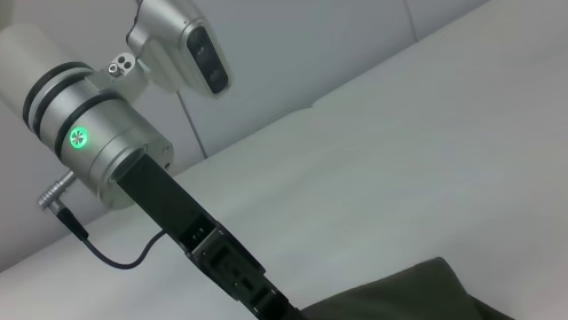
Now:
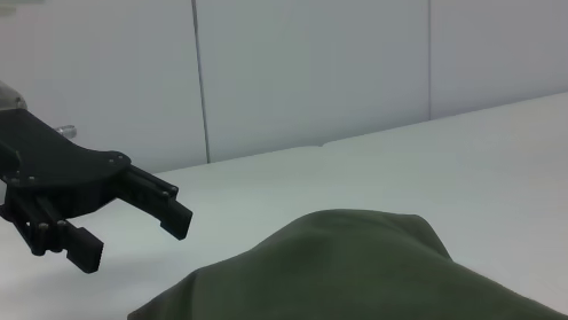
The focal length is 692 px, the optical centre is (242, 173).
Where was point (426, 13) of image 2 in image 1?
out of view
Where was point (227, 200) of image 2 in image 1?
[225, 203]
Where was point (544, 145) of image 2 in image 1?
[529, 46]
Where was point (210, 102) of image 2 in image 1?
[189, 100]
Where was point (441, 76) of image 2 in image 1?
out of view
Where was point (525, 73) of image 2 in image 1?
out of view
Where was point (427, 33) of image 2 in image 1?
out of view
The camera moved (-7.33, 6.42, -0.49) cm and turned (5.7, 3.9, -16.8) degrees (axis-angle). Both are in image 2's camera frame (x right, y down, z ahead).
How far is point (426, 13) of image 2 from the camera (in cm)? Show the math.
In image 1: out of view, so can't triangulate
Estimated depth: about 106.5 cm
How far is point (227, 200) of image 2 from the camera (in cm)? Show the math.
In image 1: (225, 203)
Lens distortion: small
Corrected for the turn = (225, 203) rotated by (-5.7, -3.9, 16.8) degrees = (160, 259)
Parallax in x = 160 - 227 = -67 px
Pixels from centre = 160 - 242 = -82 px
Depth = (focal length * move right - pixels from centre * move ahead) / parallax = (692 * (-7.33) - (-82) * (-0.49)) / (-67) = (-5072.36 - 40.18) / (-67) = -5112.54 / (-67) = 76.3 cm
